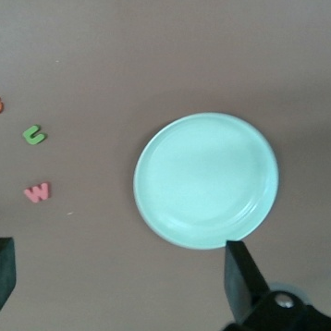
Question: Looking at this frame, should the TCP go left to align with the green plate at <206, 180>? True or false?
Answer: false

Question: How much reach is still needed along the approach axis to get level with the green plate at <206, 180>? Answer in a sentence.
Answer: In the gripper's forward direction, the gap from the tips to the green plate at <206, 180> measures 34.3 centimeters.

